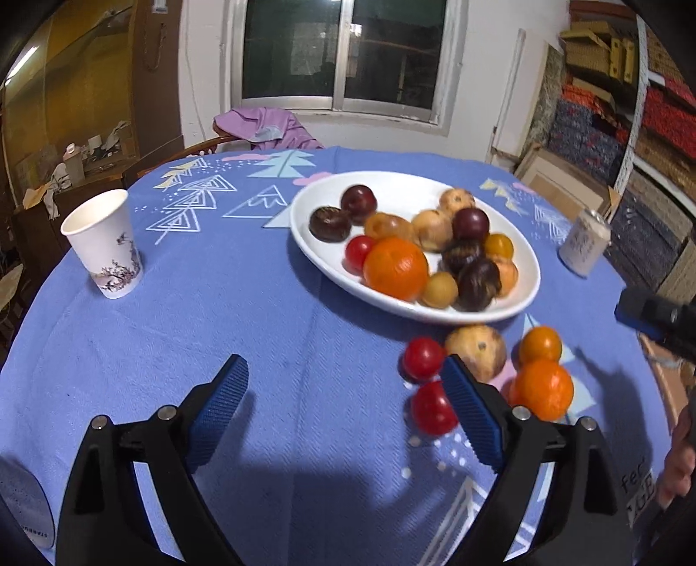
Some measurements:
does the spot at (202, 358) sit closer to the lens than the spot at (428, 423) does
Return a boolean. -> false
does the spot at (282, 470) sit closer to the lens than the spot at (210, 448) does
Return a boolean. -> false
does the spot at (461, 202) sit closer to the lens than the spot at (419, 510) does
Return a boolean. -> false
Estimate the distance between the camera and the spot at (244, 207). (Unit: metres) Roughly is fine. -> 0.31 metres
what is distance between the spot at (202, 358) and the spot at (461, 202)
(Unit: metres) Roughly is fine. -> 0.32 metres
